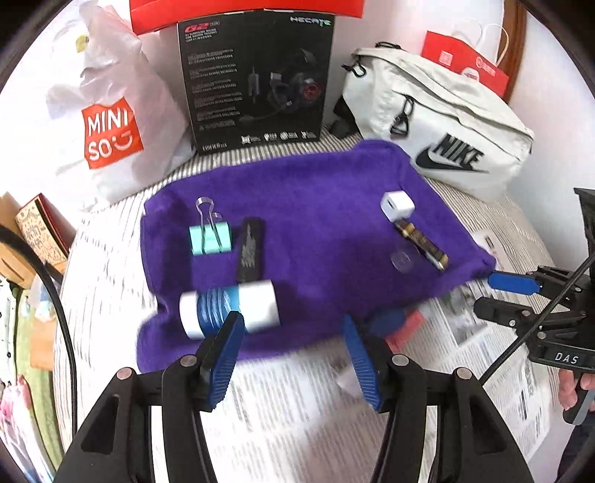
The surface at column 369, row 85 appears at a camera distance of 27.2 cm.
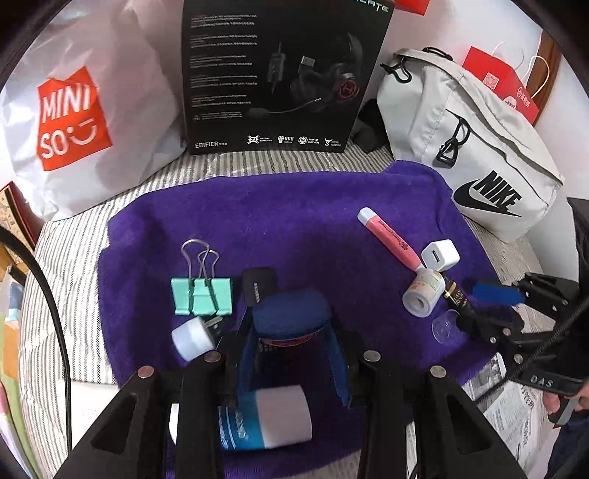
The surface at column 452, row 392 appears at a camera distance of 5.1 cm.
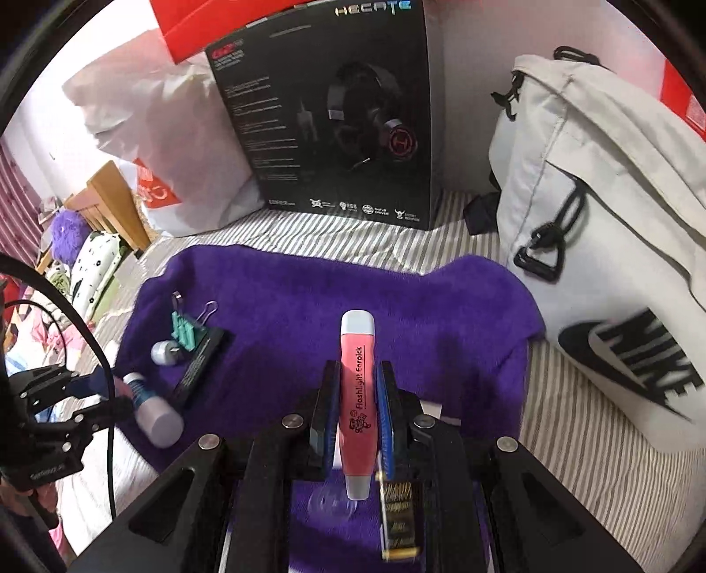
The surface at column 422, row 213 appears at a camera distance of 25.4 cm.
